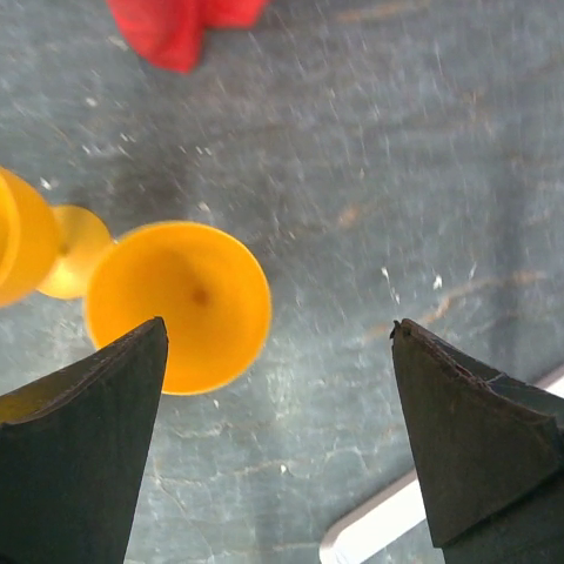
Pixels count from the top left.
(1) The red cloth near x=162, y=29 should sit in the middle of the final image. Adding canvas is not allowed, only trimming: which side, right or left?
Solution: right
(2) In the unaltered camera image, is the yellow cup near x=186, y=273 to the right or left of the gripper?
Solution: left
